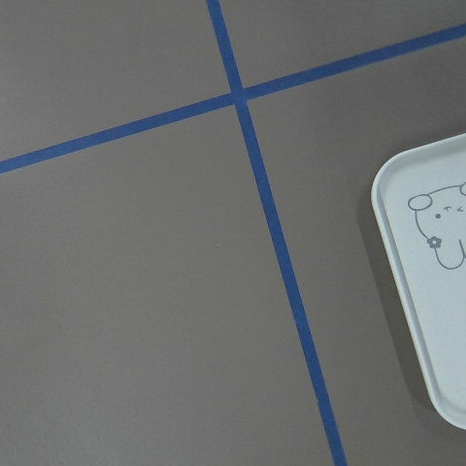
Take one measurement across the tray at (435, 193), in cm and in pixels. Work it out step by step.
Actual size ≈ 20.1 cm
Opposite edges: (435, 143), (435, 407)
Apparent size = 407 - 143 = 264 px
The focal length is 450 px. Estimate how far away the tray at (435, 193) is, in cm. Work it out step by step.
Depth = focal length × actual size / apparent size = 450 × 20.1 / 264 = 34.3 cm
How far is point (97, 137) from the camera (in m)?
0.37
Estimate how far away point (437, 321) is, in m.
0.35
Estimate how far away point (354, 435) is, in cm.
35.7
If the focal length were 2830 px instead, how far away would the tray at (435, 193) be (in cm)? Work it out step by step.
Depth = focal length × actual size / apparent size = 2830 × 20.1 / 264 = 215.5 cm
